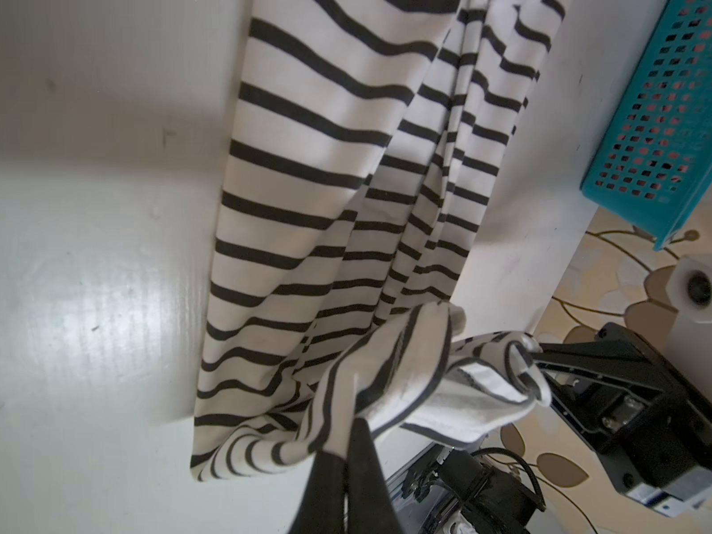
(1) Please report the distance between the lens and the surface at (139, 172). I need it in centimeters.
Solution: ~9.9 centimeters
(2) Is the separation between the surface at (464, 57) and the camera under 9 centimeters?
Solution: nope
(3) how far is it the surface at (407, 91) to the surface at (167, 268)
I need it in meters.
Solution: ~0.122 meters
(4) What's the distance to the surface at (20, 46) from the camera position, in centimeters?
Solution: ~7.3 centimeters
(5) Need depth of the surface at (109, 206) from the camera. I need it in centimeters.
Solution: ~9.8 centimeters
